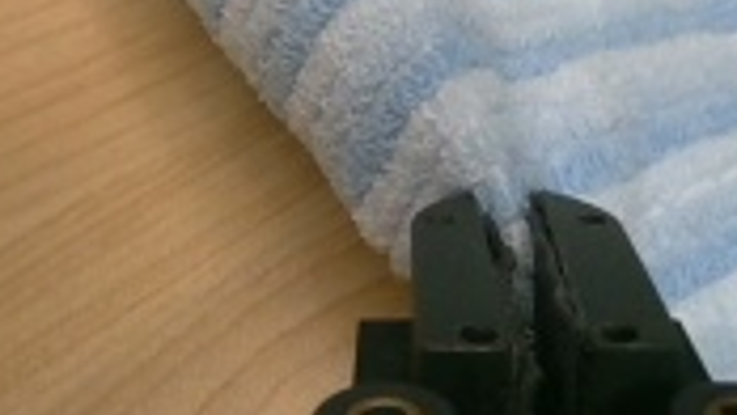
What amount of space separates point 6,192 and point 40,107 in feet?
0.053

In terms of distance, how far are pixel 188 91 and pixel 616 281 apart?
87 mm

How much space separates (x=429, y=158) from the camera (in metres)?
0.113

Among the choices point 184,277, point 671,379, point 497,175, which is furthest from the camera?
point 184,277

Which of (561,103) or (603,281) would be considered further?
(561,103)

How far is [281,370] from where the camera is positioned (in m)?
0.127

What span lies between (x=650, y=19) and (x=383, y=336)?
0.097 metres

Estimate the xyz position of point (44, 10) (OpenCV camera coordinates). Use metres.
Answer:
(-0.054, -0.033, 0.158)

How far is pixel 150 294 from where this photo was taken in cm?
13.2

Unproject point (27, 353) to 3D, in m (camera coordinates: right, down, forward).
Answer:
(-0.046, 0.020, 0.126)

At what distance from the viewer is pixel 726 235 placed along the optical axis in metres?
0.132

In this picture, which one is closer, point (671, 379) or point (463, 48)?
point (671, 379)

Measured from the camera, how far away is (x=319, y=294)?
5.27 inches

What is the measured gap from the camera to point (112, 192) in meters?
0.140

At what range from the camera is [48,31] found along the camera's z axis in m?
0.156

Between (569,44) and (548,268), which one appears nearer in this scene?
(548,268)

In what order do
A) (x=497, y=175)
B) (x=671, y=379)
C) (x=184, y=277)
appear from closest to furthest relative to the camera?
1. (x=671, y=379)
2. (x=497, y=175)
3. (x=184, y=277)

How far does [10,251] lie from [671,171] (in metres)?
0.098

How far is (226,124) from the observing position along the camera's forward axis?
0.149 metres

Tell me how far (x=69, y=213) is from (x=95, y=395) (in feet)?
0.096

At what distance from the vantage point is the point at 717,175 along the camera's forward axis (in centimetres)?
14.0

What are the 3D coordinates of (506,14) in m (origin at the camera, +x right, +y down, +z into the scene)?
(0.023, -0.032, 0.151)

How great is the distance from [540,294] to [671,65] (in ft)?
0.249
